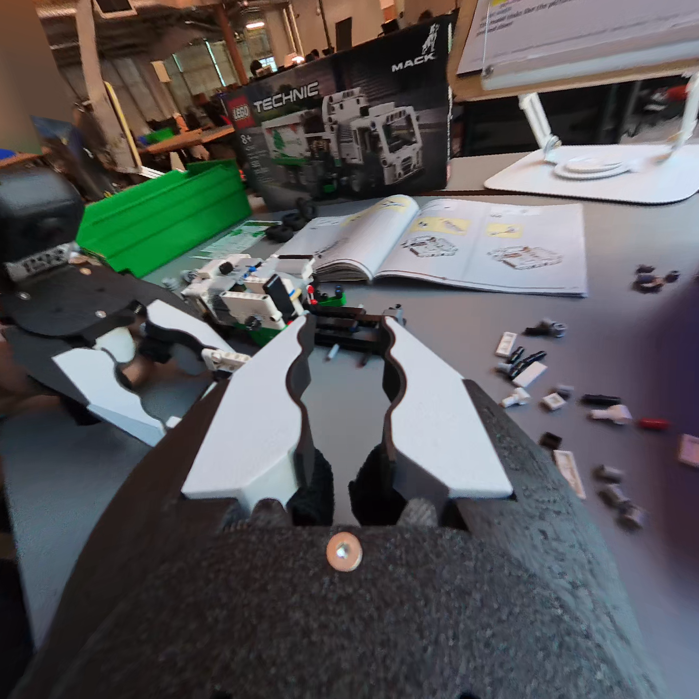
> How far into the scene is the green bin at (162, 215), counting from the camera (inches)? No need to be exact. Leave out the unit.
20
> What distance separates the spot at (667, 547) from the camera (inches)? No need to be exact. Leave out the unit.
5
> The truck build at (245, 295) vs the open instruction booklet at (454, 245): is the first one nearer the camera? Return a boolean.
true
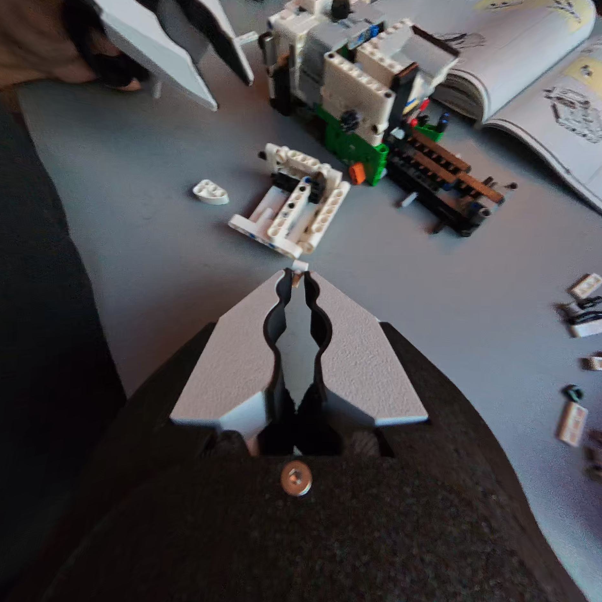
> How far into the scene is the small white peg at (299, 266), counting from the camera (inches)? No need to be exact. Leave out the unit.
6
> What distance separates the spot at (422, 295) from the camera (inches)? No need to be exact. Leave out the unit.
7
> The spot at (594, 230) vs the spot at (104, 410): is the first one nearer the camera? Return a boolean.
false
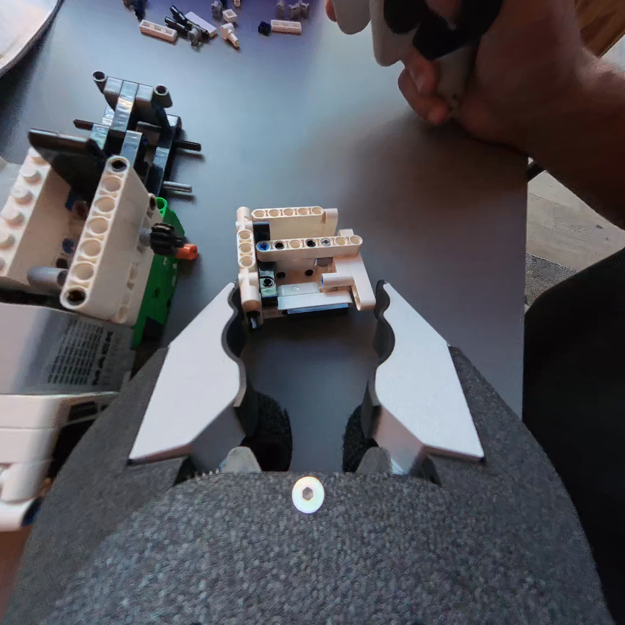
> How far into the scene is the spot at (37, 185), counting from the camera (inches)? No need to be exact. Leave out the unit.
3
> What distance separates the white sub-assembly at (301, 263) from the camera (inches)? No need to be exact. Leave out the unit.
6
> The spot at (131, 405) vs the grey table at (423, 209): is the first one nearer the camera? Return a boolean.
true
